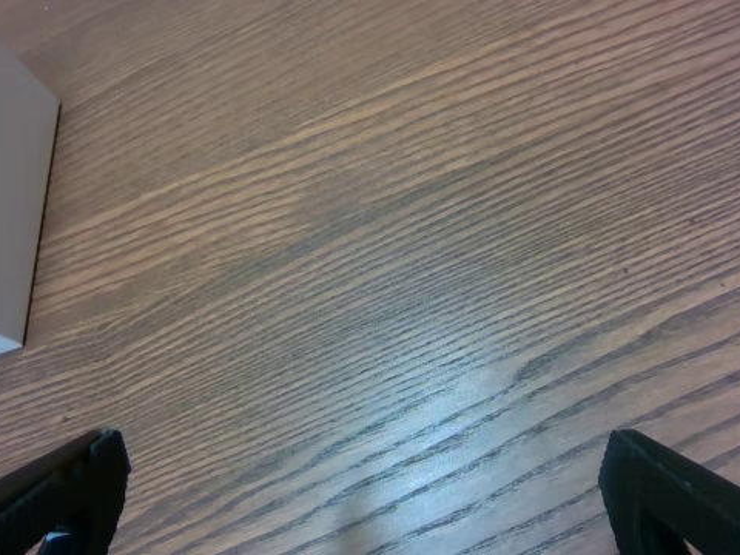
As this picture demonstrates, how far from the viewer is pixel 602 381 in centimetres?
17.4

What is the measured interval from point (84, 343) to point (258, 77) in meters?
0.176

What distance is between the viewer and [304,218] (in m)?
0.236

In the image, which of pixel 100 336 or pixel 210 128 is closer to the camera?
pixel 100 336

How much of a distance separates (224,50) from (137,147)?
86 millimetres

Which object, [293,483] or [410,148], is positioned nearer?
[293,483]

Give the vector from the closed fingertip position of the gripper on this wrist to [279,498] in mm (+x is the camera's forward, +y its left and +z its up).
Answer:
(83, 30, -45)

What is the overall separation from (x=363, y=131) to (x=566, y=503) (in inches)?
7.34

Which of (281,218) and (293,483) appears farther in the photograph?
(281,218)

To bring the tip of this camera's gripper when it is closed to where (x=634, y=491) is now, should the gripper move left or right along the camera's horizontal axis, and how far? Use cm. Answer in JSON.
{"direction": "right", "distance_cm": 4.7}

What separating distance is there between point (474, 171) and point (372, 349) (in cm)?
9.4

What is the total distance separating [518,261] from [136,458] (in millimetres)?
172

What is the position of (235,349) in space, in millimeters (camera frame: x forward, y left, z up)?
(211, 57, -30)

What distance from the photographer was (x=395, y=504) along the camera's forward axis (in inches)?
6.67

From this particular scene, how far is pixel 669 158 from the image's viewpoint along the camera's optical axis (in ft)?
0.689

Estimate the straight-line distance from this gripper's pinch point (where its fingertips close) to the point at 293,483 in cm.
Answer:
9.7

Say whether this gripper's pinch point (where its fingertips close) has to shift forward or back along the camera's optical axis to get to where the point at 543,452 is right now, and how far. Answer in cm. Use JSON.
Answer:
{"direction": "forward", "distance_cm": 7.3}

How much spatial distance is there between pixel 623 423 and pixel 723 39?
190mm

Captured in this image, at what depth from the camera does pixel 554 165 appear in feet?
0.723

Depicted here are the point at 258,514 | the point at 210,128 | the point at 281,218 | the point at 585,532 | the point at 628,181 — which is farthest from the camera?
the point at 210,128

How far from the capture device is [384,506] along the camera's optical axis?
17.0cm

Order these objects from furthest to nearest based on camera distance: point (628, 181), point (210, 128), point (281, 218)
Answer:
point (210, 128) > point (281, 218) > point (628, 181)

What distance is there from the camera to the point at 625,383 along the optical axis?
0.565 feet

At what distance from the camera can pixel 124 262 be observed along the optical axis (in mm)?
248

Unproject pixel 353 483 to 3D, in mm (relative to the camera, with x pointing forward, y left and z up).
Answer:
(175, 6, -72)

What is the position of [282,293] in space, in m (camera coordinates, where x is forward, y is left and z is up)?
(0.219, 0.038, -0.007)

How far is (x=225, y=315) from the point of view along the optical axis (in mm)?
220
